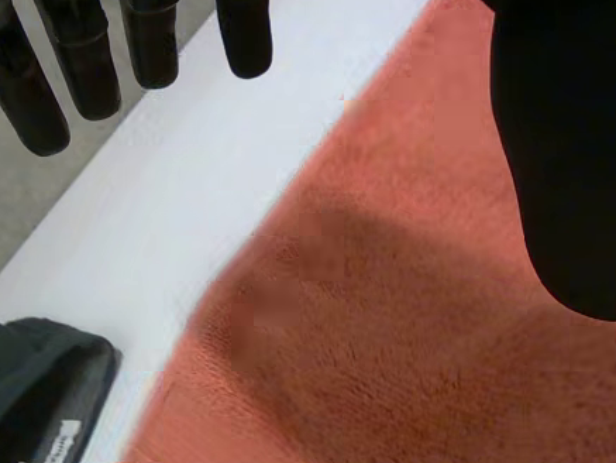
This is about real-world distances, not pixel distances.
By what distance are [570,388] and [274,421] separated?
0.11 metres

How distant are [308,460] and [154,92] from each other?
522 millimetres

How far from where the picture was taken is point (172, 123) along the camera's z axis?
1.695ft

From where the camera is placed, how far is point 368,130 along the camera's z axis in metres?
0.31

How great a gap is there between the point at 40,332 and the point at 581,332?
32.4 cm

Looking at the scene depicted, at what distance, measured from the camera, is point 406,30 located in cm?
34.7

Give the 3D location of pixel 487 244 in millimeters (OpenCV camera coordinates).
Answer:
(67, 5, 216)

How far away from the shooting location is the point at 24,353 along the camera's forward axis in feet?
1.08

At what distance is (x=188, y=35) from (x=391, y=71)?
1.378ft

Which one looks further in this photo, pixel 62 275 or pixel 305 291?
pixel 62 275

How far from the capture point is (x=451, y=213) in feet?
0.77

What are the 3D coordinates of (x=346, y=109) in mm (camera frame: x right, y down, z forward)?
(22, -72, 334)

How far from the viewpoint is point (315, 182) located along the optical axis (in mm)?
307

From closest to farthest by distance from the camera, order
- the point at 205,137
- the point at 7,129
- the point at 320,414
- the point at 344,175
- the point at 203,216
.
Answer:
1. the point at 320,414
2. the point at 344,175
3. the point at 203,216
4. the point at 205,137
5. the point at 7,129

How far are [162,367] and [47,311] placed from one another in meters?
0.20

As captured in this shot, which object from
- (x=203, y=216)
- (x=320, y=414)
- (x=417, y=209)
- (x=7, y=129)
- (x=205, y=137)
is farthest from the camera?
(x=7, y=129)

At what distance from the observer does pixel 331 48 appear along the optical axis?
0.40 m

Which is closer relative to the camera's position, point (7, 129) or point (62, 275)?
point (62, 275)

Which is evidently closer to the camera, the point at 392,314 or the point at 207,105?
the point at 392,314

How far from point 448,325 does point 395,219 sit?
63 millimetres

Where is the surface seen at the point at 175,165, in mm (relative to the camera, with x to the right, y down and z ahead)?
(-108, -53, 446)

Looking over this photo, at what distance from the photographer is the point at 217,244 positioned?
0.33 metres

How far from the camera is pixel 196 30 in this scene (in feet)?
2.22
